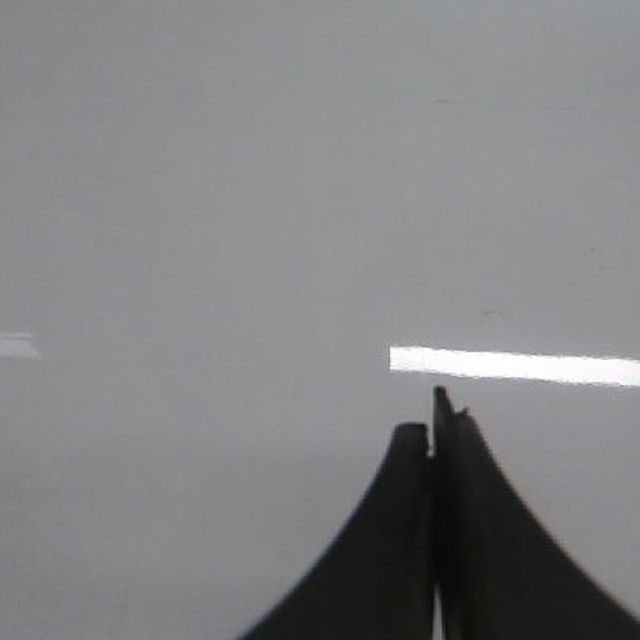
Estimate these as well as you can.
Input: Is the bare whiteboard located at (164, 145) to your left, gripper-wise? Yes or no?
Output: Yes.
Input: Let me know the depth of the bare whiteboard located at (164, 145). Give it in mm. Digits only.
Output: 363
